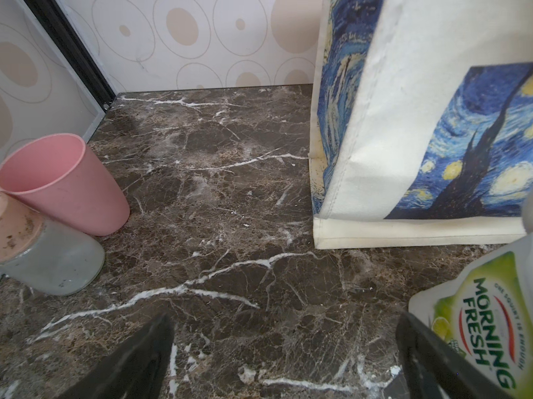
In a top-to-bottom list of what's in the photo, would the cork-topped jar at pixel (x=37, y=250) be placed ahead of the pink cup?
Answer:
no
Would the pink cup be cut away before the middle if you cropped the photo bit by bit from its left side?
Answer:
yes
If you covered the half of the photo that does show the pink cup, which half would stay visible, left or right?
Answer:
right
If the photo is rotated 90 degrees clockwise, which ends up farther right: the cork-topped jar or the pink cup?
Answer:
the pink cup
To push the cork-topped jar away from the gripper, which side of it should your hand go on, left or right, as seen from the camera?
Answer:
right
